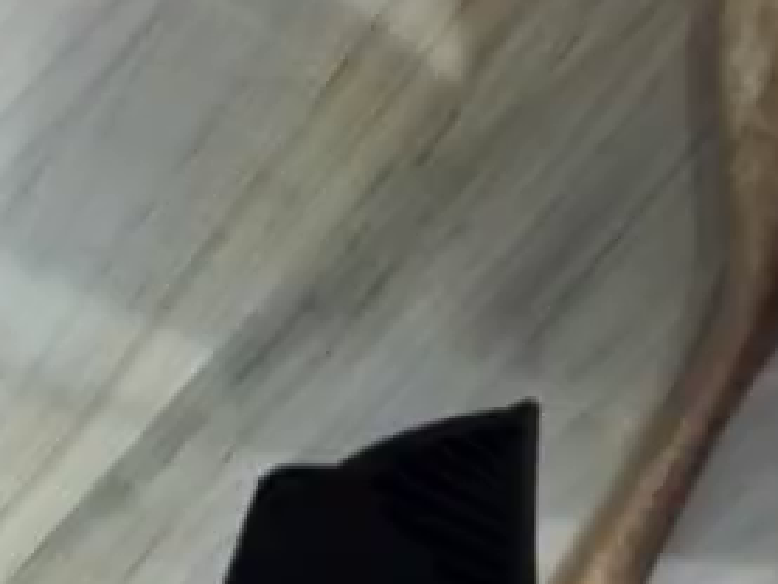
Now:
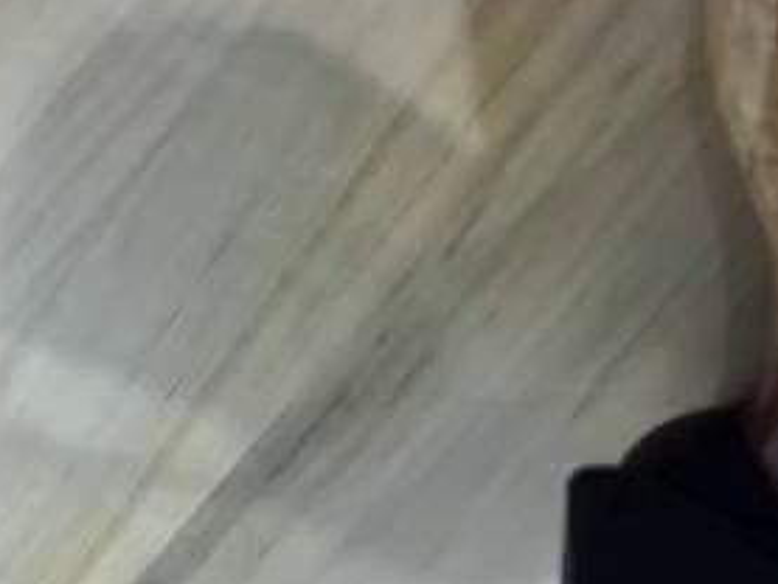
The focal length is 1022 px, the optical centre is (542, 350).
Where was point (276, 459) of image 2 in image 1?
[244, 361]
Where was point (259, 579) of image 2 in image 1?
[222, 485]
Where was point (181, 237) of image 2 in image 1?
[159, 128]
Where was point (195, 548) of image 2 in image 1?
[160, 450]
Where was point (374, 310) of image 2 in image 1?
[347, 213]
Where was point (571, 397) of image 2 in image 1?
[535, 312]
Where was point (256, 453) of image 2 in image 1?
[225, 354]
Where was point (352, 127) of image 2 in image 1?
[332, 26]
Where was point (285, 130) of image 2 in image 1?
[266, 25]
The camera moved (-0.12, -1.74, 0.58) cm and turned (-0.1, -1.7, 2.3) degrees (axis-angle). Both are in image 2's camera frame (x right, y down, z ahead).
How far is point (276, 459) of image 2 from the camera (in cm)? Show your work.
Same point in image 1: (244, 361)
Lens distortion: small
With the camera's turn undone = (244, 361) rotated by (0.1, 1.7, -2.3) degrees = (277, 370)
Disparity in y = 370 - 459 = -89 px
Pixels from centre = 370 - 350 = 20 px
Depth = (focal length * move down - pixels from centre * move ahead) / disparity = (1022 * (-1.74) - 20 * 0.58) / (-89) = (-1778.28 - 11.6) / (-89) = -1789.88 / (-89) = 20.1 cm
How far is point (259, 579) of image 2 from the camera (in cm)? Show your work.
Same point in image 1: (222, 485)
Lens distortion: small
With the camera's turn undone = (222, 485) rotated by (0.1, 1.7, -2.3) degrees = (261, 494)
Disparity in y = 494 - 579 = -85 px
Pixels from centre = 494 - 350 = 144 px
Depth = (focal length * move down - pixels from centre * move ahead) / disparity = (1022 * (-1.74) - 144 * 0.58) / (-85) = (-1778.28 - 83.52) / (-85) = -1861.8 / (-85) = 21.9 cm
